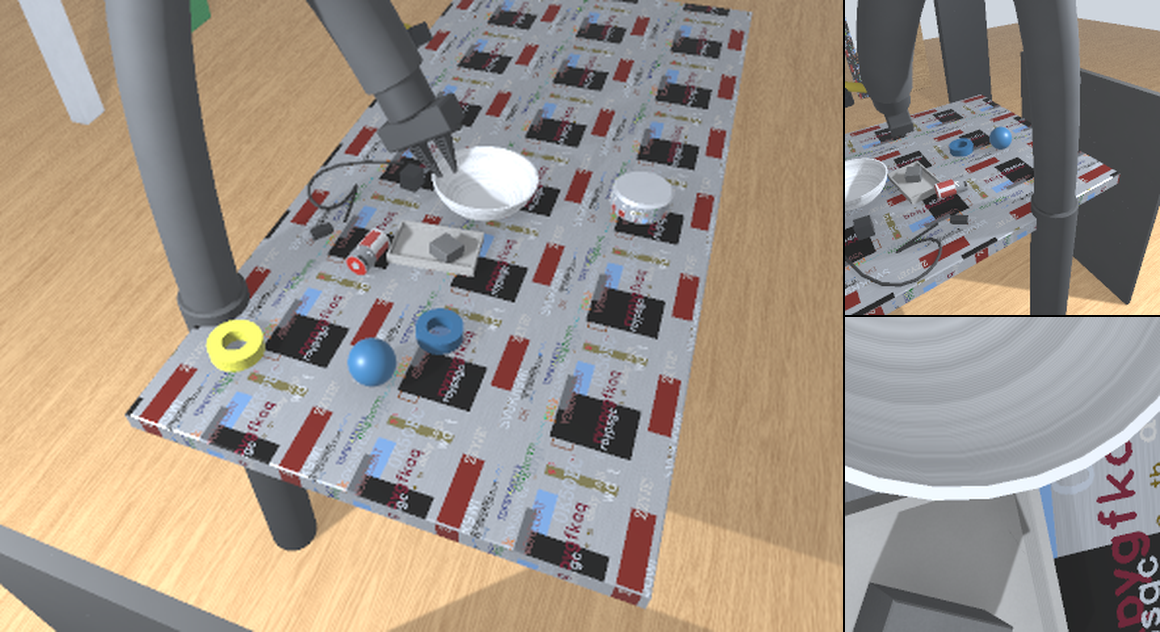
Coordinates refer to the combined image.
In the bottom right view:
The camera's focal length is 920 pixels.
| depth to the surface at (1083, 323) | 25.1 centimeters |
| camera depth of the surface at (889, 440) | 22.1 centimeters |
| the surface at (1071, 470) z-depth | 22.1 centimeters |
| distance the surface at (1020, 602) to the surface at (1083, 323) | 8.3 centimeters |
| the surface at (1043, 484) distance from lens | 21.8 centimeters |
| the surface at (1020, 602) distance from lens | 27.3 centimeters |
